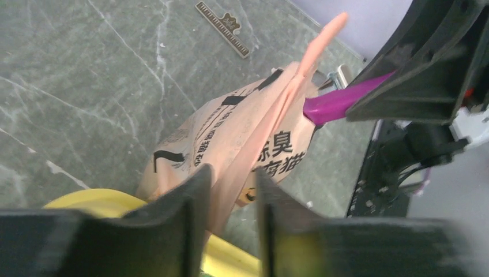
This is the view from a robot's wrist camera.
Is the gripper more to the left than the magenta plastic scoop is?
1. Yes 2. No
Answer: 1.
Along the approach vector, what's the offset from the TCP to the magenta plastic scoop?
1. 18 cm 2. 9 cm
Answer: 2.
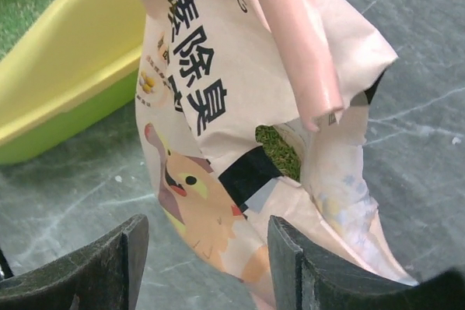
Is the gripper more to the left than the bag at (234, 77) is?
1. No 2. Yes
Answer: 2.
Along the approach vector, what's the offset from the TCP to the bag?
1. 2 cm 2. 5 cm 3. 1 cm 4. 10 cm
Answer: 2.
